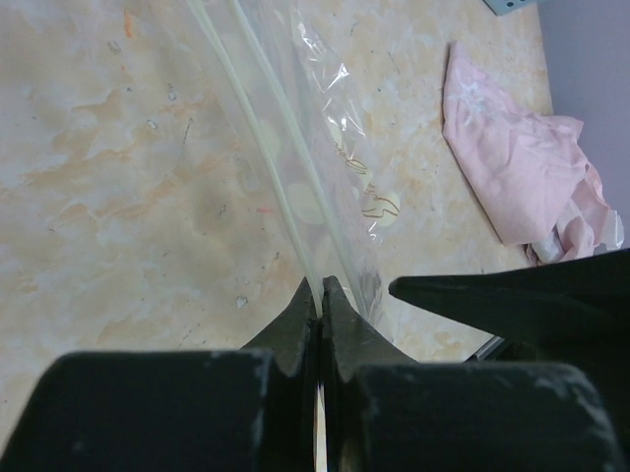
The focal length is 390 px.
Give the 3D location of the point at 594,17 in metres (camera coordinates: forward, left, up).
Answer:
(0.574, -0.413, 0.331)

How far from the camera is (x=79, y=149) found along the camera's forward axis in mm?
212

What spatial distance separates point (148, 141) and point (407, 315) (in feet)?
0.89

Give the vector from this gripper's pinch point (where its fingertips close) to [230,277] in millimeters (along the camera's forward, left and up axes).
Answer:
(116, 62, -9)

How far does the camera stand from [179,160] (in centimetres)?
24.7

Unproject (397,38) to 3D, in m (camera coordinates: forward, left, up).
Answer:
(0.380, -0.077, 0.197)

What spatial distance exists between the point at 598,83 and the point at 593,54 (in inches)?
1.72

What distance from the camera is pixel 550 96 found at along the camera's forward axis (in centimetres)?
60.0

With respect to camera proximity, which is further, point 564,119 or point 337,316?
point 564,119

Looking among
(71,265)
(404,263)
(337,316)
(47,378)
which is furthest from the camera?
(404,263)

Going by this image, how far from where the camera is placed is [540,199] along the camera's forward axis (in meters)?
0.44

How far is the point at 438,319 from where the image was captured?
1.328ft

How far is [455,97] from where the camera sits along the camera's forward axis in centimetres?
41.8

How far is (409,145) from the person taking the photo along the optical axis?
1.266 feet

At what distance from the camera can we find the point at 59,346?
0.670 ft

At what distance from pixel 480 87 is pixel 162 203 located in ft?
1.25

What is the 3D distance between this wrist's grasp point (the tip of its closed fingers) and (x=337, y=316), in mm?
47

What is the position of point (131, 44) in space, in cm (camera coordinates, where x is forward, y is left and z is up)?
(23.0, 11.4, 11.6)

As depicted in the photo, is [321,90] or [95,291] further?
[321,90]

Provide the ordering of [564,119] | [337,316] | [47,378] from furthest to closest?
[564,119] > [337,316] > [47,378]

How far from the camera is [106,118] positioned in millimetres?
221

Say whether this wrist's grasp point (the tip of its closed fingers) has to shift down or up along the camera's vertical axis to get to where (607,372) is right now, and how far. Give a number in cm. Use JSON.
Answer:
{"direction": "down", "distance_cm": 3.2}

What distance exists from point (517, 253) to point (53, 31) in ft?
1.74

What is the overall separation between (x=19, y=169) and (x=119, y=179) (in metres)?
0.05

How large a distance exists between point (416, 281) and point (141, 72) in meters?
0.20

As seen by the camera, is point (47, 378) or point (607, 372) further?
point (607, 372)

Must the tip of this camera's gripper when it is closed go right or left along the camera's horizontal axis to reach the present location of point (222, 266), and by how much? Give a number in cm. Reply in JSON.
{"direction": "left", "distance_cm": 6.7}
